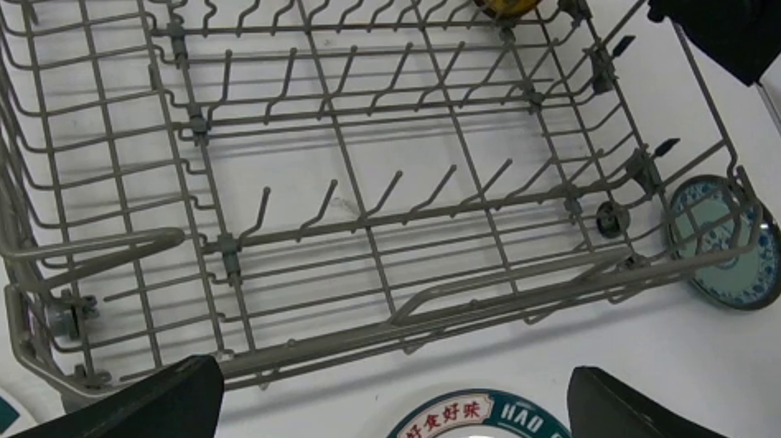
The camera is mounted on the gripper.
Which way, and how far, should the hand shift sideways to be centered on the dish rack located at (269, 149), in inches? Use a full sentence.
The side-to-side move that centers the gripper on the dish rack is 4.6 in to the left.
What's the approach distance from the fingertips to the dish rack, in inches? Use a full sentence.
The remaining forward travel before the fingers are even with the dish rack is 13.6 in.
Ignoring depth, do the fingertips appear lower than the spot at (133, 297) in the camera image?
Yes.
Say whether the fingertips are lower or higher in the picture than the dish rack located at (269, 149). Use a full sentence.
The fingertips are lower in the picture.
